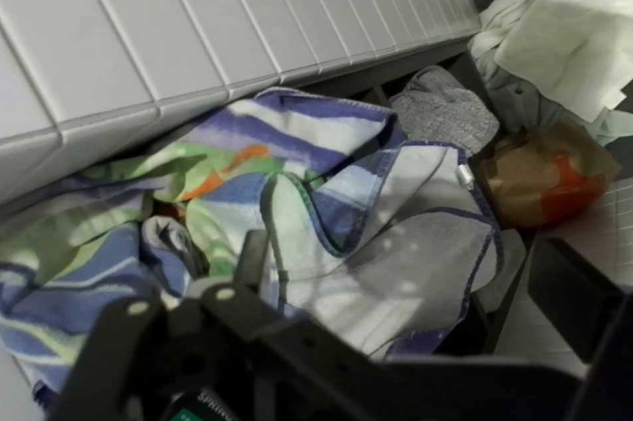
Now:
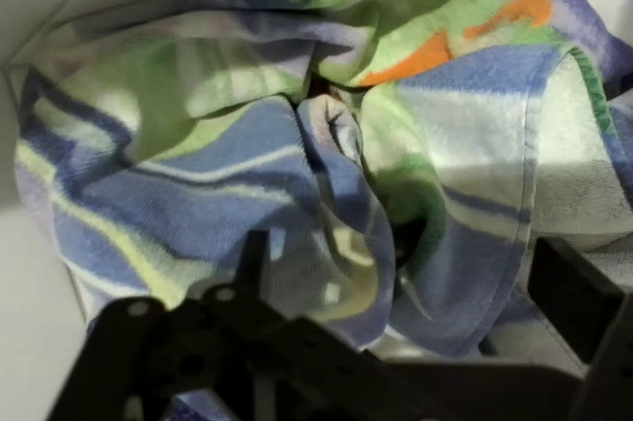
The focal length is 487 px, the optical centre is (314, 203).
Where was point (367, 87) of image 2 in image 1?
[188, 200]
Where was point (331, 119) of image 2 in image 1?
[163, 229]
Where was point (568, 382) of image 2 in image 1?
on the gripper
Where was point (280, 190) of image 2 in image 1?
[126, 284]
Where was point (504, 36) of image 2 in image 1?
[246, 167]
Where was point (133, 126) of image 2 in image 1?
[35, 266]
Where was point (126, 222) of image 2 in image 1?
[39, 321]
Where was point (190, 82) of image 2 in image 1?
[67, 231]
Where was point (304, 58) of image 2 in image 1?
[139, 196]
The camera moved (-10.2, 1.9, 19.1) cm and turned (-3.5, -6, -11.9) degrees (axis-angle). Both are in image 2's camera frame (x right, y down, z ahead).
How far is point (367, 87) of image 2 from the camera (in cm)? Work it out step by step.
Same point in image 1: (188, 200)
Lens distortion: small
Corrected for the turn = (188, 200) rotated by (3.5, 6, 11.9) degrees = (247, 150)
Parallax in x = 247 - 367 = -120 px
Pixels from centre = 247 - 314 = -67 px
Depth = (focal length * move right - pixels from centre * move ahead) / parallax = (487 * (-10.2) - (-67) * 19.1) / (-120) = (-4967.4 - (-1279.7)) / (-120) = -3687.7 / (-120) = 30.7 cm
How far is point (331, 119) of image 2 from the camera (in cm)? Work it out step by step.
Same point in image 1: (163, 229)
Lens distortion: small
Corrected for the turn = (163, 229) rotated by (3.5, 6, 11.9) degrees = (218, 173)
Parallax in x = 218 - 331 = -113 px
Pixels from centre = 218 - 314 = -96 px
Depth = (focal length * move right - pixels from centre * move ahead) / parallax = (487 * (-10.2) - (-96) * 19.1) / (-113) = (-4967.4 - (-1833.6)) / (-113) = -3133.8 / (-113) = 27.7 cm
